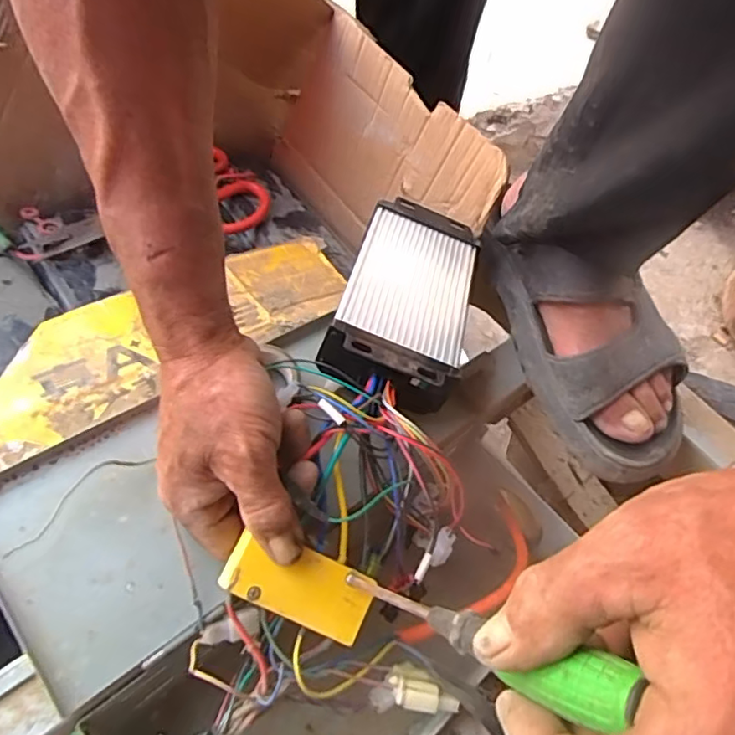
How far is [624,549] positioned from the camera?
17.5 centimetres

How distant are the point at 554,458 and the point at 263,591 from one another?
39.8cm

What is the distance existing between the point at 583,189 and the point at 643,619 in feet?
0.837

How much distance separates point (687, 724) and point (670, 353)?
13.84 inches

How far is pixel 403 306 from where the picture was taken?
0.442 m

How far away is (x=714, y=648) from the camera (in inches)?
6.04

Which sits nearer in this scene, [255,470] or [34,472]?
[255,470]

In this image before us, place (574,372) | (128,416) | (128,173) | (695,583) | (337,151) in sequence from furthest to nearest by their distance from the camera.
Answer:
(337,151) > (574,372) > (128,416) > (128,173) > (695,583)

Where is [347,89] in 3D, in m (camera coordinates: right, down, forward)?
(-0.018, -0.251, 0.533)

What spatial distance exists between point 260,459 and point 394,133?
1.094 feet

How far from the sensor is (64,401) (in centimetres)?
36.5

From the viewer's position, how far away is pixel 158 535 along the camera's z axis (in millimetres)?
337

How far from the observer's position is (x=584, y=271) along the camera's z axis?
0.435 meters

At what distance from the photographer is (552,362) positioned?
17.67 inches

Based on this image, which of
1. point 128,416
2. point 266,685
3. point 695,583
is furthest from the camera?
point 128,416

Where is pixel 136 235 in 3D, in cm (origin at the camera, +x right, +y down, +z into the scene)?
(-11.2, -6.4, 28.6)

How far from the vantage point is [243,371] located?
300mm

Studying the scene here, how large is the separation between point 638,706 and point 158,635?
0.794ft

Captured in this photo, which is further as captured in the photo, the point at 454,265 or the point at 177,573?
the point at 454,265

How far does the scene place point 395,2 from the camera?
0.589 m

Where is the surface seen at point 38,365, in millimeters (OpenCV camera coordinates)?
(-212, -1, 382)

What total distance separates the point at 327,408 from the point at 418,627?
5.76 inches

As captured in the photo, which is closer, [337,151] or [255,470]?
[255,470]
